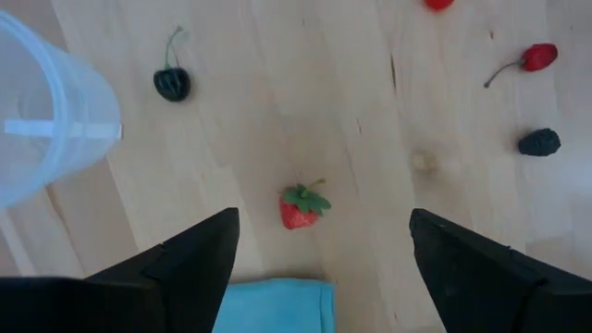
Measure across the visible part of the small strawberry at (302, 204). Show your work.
Actual span ≈ 3.6 cm
Edge pixels: (280, 210), (326, 199)
Span in pixels = sqrt((326 - 280)^2 + (210 - 199)^2) = 47 px
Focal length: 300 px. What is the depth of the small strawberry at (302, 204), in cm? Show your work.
Depth = focal length * actual span / span in pixels = 300 * 3.6 / 47 = 23.0 cm
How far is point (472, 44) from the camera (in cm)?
24.3
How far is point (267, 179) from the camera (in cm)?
24.1
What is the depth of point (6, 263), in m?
0.233
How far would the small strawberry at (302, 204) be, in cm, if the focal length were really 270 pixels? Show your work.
Depth = focal length * actual span / span in pixels = 270 * 3.6 / 47 = 20.7 cm
